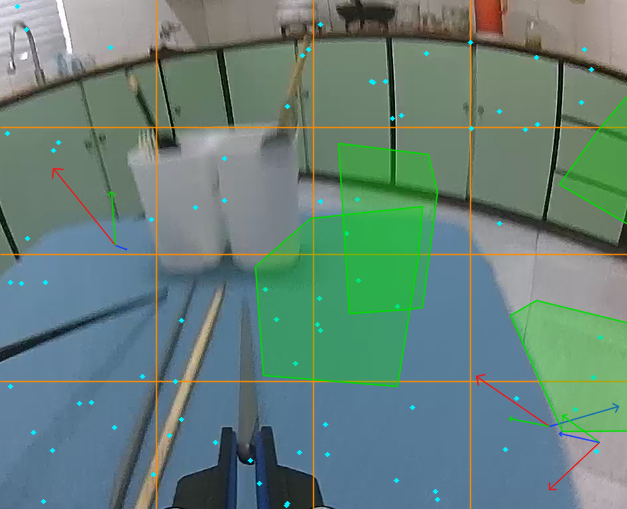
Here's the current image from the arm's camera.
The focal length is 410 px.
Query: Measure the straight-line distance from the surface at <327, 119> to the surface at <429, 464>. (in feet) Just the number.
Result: 6.3
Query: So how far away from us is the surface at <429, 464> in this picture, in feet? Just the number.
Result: 0.7
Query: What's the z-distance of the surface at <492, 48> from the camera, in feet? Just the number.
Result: 4.5
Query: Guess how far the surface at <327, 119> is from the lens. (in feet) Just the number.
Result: 6.4
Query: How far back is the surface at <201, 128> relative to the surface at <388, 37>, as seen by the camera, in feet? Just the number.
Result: 1.5
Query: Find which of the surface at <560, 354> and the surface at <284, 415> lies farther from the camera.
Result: surface at <560, 354>
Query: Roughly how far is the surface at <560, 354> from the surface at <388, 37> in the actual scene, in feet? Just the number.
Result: 4.6
